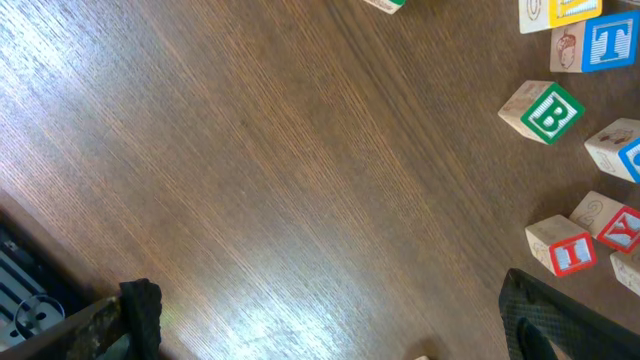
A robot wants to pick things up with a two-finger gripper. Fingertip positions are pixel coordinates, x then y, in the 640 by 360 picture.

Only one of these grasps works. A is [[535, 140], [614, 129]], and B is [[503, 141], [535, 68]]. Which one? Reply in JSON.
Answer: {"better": "B", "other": "finger_hits_object"}

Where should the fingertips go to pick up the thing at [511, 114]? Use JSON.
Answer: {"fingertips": [[498, 77], [559, 144]]}

